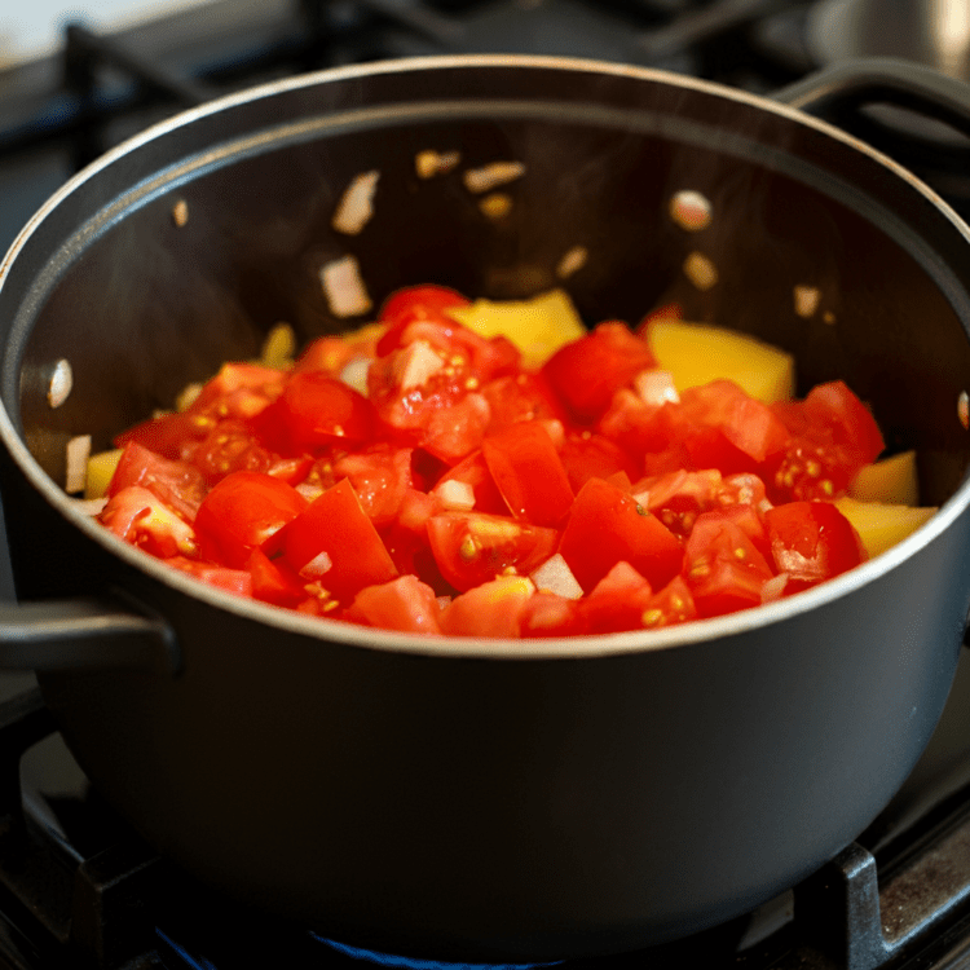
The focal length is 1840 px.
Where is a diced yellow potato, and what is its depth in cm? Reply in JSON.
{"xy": [721, 358], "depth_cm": 43.2}
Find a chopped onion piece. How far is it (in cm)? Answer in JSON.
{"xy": [356, 204], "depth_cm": 43.2}
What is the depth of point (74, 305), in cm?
37.8
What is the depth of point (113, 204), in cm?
38.2
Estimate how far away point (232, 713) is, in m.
0.30
